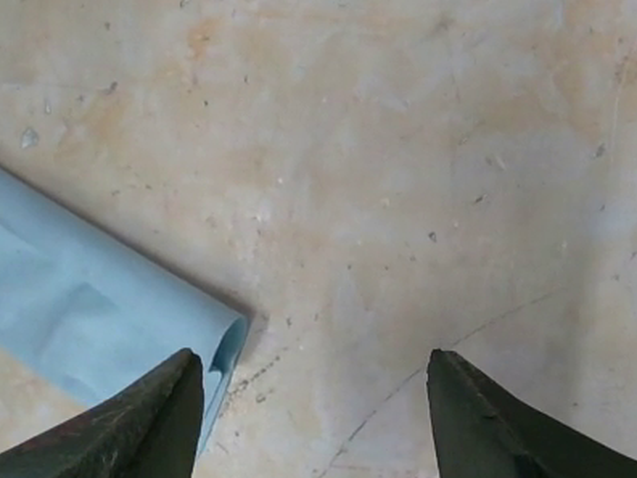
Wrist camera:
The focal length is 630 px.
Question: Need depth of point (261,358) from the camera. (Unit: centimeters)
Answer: 20.7 cm

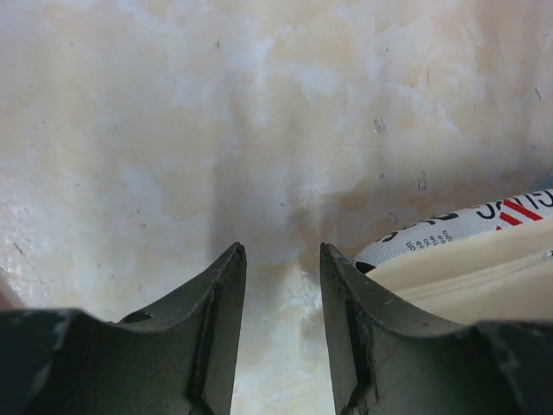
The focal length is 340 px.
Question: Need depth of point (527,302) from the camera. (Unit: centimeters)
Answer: 20.0 cm

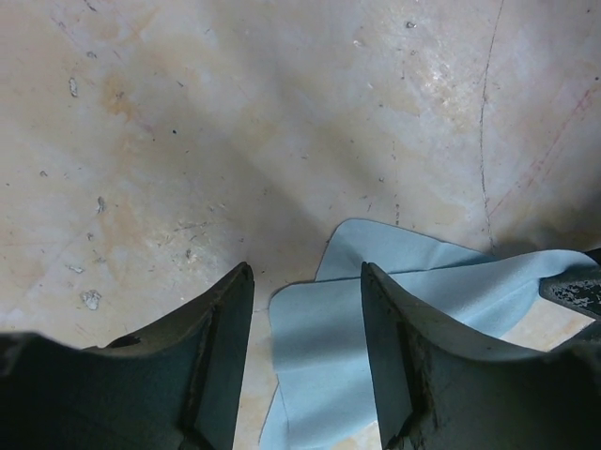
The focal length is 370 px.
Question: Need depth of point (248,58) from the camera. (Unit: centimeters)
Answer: 12.5 cm

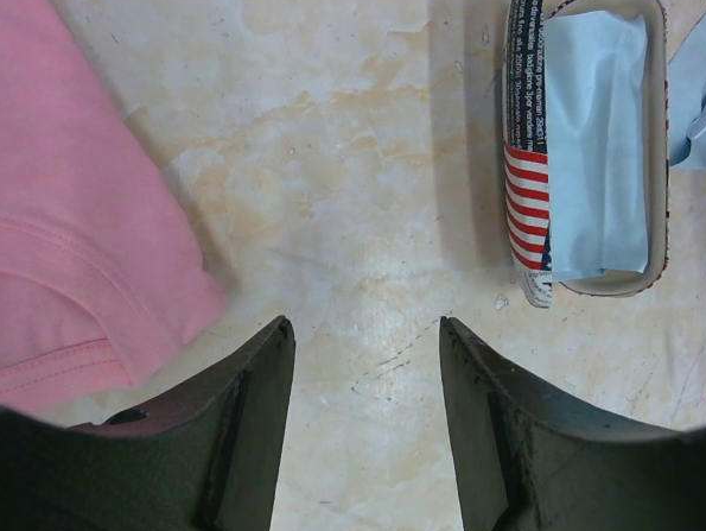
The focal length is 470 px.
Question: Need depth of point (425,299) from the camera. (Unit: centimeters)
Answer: 24.3 cm

